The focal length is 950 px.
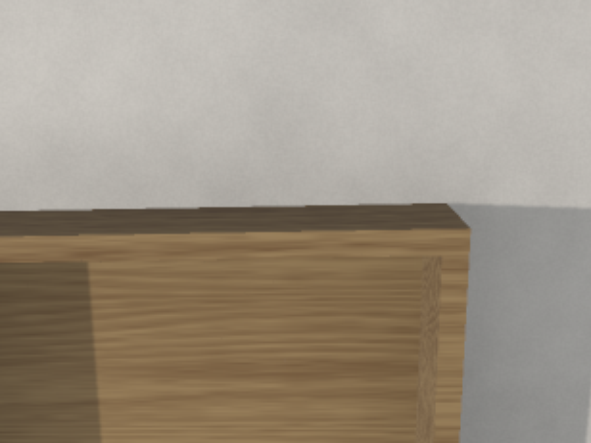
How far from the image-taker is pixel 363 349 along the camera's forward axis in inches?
9.93

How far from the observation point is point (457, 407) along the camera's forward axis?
227 millimetres

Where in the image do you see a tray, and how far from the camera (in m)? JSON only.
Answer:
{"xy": [189, 432], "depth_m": 0.256}

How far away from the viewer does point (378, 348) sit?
9.93 inches

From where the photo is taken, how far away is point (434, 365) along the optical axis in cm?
22.9

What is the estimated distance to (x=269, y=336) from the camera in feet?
0.82

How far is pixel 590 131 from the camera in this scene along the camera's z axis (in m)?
0.24

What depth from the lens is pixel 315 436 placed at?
0.843 feet

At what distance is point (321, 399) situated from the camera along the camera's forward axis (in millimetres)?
255
